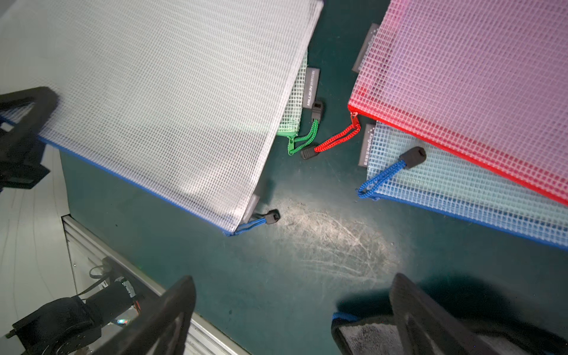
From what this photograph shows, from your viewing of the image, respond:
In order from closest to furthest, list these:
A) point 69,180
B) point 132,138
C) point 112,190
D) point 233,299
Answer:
point 132,138, point 233,299, point 112,190, point 69,180

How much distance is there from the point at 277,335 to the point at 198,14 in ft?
1.296

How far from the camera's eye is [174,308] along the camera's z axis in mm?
80

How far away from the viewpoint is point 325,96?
0.193 meters

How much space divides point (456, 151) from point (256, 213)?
205 millimetres

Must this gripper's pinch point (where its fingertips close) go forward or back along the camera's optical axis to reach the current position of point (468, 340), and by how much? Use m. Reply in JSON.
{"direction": "back", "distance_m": 0.035}

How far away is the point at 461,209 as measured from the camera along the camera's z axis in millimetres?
148

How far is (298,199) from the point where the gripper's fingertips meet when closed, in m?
0.136

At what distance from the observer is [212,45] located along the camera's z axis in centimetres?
22.0

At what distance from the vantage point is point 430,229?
178 mm

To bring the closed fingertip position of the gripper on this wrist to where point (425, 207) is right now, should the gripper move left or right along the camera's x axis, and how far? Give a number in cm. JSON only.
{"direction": "right", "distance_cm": 10.5}

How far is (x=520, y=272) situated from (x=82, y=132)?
42.4cm

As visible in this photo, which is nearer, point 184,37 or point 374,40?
point 374,40

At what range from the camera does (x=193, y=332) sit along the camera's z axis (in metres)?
0.374

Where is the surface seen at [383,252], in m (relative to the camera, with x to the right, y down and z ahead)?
(0.099, 0.071, 0.199)

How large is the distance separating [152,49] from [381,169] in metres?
0.273

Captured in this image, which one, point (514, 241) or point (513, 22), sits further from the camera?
point (514, 241)

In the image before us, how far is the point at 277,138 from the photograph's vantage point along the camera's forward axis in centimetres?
22.2

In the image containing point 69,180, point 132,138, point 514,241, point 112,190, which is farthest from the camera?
point 69,180

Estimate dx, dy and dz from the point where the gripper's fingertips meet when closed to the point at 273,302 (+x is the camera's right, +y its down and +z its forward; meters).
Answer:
(-0.020, 0.111, 0.181)

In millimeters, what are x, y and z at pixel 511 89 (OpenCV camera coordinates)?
(155, -55, 135)

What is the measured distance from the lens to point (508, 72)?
13.3cm

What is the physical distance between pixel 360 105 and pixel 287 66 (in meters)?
0.084

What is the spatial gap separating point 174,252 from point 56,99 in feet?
0.827

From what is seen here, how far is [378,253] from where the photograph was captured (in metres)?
0.201

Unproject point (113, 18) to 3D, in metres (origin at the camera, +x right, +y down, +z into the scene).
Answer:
(-0.195, -0.168, 0.226)

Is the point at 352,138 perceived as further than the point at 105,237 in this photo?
No
